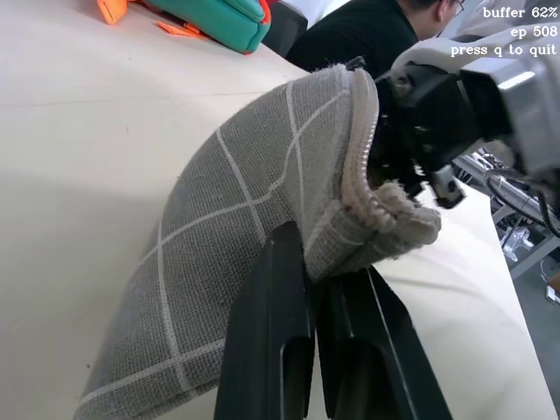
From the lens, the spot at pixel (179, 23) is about 0.534 meters away.
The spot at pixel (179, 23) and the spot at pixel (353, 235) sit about 0.586 meters from each other.
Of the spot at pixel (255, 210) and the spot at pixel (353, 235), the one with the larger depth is the spot at pixel (255, 210).
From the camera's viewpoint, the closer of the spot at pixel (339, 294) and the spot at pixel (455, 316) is the spot at pixel (339, 294).
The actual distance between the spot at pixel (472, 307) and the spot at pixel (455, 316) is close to 0.035 meters.
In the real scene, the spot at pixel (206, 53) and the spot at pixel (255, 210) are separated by 0.467 meters, point to point.
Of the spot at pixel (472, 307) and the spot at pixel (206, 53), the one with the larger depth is the spot at pixel (206, 53).
